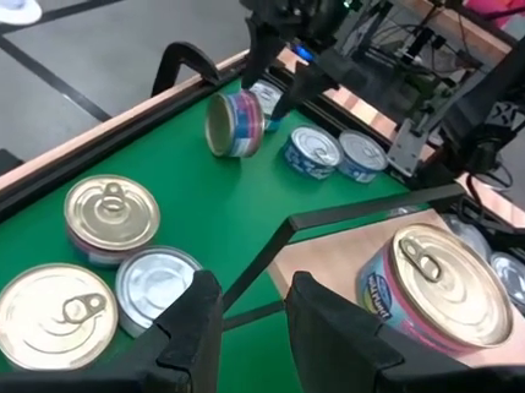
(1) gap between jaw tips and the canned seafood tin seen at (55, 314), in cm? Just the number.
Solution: 23.4
